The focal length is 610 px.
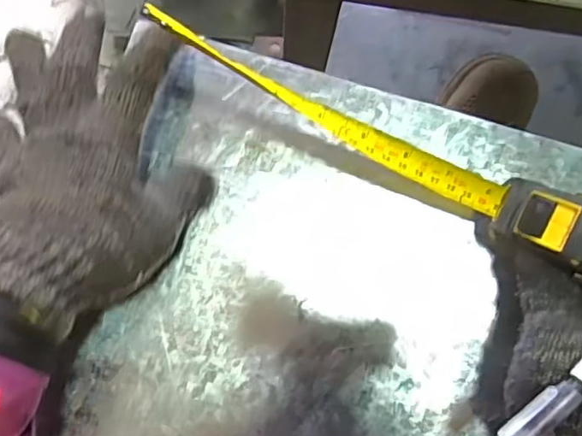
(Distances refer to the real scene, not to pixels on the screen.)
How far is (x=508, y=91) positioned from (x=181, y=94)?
1.450 ft

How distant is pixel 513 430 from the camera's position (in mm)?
262

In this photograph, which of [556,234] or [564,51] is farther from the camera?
[564,51]

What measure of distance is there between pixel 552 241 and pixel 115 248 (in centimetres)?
20.8

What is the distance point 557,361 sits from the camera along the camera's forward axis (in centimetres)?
27.4

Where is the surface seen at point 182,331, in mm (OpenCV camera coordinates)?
(-63, 66, 355)

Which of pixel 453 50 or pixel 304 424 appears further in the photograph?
pixel 453 50

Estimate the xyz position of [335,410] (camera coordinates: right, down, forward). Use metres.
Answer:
(0.025, 0.109, 0.344)

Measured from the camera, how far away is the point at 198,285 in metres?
0.358

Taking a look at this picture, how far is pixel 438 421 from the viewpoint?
1.119 feet

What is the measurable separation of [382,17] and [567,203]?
56.2 cm

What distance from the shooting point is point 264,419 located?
0.346 metres

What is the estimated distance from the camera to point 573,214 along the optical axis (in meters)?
0.279

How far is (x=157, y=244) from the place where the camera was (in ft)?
1.021

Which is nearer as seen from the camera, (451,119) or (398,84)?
(451,119)

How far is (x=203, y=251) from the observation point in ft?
1.183

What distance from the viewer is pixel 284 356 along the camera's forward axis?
1.153 ft

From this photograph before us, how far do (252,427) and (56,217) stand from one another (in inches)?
6.26

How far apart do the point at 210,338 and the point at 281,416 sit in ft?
0.198

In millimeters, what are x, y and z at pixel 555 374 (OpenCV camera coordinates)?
(120, 71, 273)

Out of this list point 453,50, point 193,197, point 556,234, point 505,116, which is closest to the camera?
point 556,234

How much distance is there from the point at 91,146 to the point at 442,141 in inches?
7.83

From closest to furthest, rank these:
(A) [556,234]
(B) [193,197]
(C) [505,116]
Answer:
(A) [556,234] < (B) [193,197] < (C) [505,116]
